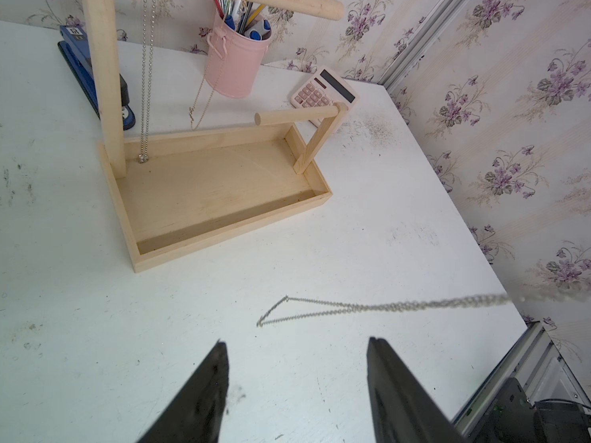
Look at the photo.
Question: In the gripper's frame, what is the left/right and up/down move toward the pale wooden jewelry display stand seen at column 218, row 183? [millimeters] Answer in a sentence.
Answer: The sideways and vertical offset from the gripper's axis to the pale wooden jewelry display stand seen at column 218, row 183 is 127 mm to the left and 73 mm down.

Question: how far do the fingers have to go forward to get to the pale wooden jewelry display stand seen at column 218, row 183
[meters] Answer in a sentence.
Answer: The axial distance from the jaws to the pale wooden jewelry display stand seen at column 218, row 183 is 0.311 m.

